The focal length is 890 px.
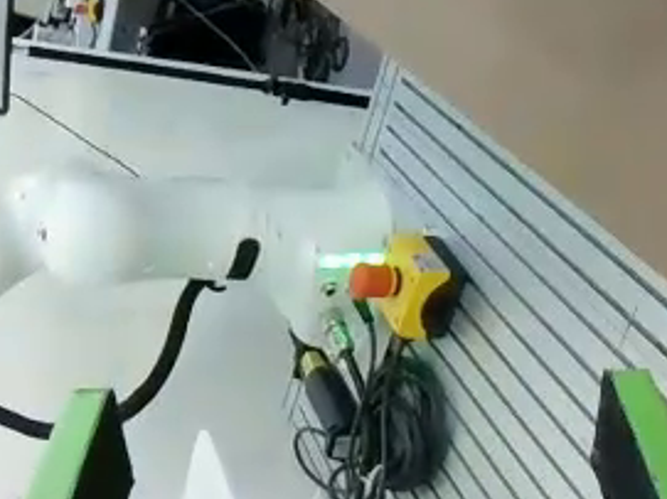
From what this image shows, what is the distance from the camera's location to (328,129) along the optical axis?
130.8cm

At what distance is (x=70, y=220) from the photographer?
0.799 m

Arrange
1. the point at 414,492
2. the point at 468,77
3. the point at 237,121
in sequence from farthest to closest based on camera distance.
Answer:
the point at 237,121, the point at 414,492, the point at 468,77

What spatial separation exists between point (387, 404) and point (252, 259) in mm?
211

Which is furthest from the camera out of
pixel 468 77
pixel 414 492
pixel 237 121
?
pixel 237 121

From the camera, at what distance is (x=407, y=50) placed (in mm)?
716

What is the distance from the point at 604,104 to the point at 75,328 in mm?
1013

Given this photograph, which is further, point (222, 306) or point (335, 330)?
point (222, 306)

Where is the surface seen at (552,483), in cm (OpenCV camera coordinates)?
(18.3, 20.1, 72.5)

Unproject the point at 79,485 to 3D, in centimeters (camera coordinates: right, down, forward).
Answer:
(-3.5, 3.4, 12.0)

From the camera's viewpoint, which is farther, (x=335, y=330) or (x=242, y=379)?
(x=242, y=379)

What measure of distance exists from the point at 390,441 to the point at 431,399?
7.3cm

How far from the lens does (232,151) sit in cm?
125.2

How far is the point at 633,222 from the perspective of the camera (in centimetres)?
46.8

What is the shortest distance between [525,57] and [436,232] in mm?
367

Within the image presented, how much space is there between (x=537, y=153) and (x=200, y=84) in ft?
2.519

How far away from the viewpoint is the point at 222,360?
130.8cm

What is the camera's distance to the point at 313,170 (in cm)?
130.0

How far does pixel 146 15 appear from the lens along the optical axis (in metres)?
3.378

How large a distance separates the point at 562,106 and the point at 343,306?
1.550 feet

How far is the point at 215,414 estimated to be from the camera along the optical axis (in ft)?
4.342

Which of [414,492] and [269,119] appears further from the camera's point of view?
[269,119]

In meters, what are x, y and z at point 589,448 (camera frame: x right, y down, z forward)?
(0.203, 0.163, 0.686)
